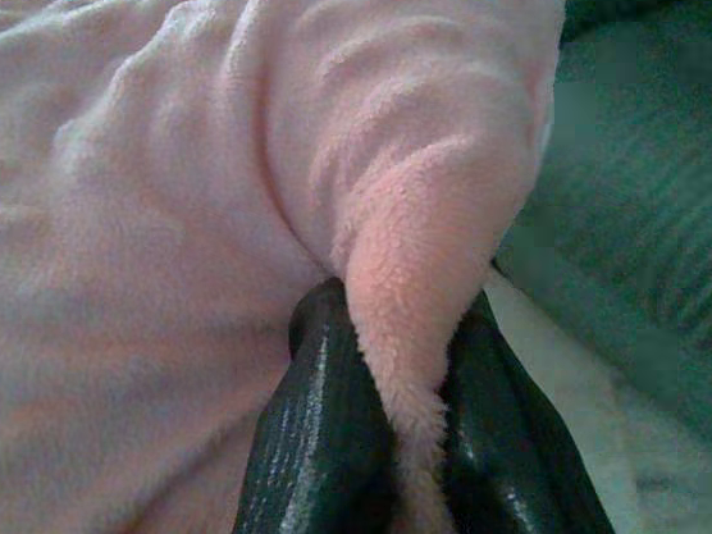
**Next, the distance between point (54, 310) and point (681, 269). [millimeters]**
Straight line: 562 millimeters.

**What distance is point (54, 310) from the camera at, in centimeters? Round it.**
I'd say 8 centimeters.

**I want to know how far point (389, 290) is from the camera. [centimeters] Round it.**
Somewhere near 6 centimeters.

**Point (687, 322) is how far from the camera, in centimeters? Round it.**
I'd estimate 53 centimeters.

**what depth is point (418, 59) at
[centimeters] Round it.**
9 centimeters from the camera.

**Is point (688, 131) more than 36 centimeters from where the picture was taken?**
yes

